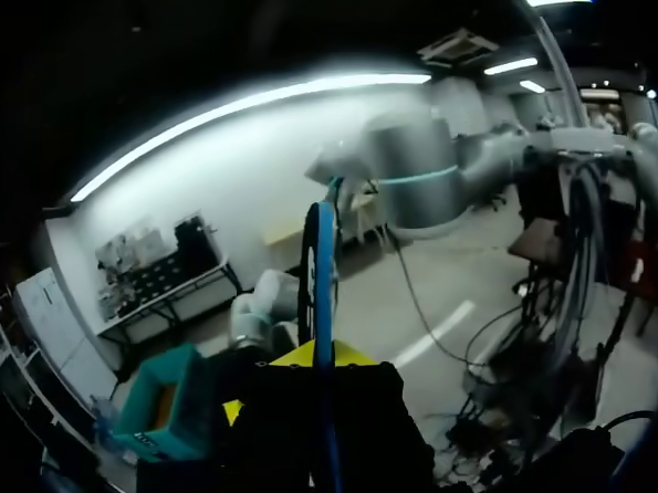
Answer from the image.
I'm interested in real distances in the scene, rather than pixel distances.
d(the point at 278,91, the point at 363,77): 4 ft
depth of the point at 141,263: 7 ft
farther item, the point at 166,136 vs the point at 213,307: the point at 213,307
depth at the point at 278,91: 8 ft
